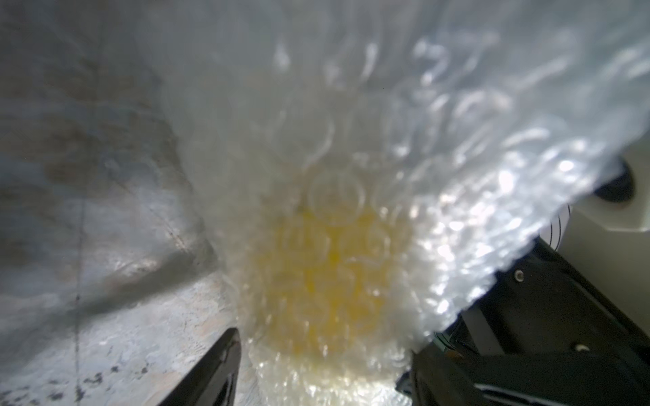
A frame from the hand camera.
Q1. If I'm looking through this camera, how far away is pixel x=85, y=251, in millimeters? Format: JSON
A1. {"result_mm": 75}

Q2. Ranking pixel x=210, y=341 and pixel x=166, y=255 by distance from the camera, which comes out farther? Format: JSON
A2. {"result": "pixel x=210, y=341"}

Q3. What's the camera depth reading for pixel x=515, y=363, in millimeters? Format: JSON
A3. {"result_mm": 98}

Q4. Let me know whether pixel x=430, y=391 is farther from the camera than 180 mm. Format: JSON
A4. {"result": false}

Q5. How long would a straight line from pixel x=430, y=391 to pixel x=515, y=363 be, in millimeters? Format: JSON
A5. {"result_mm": 49}

Q6. How far is pixel x=166, y=255 away from pixel x=85, y=251, in millimeters? Format: JSON
A6. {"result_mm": 24}

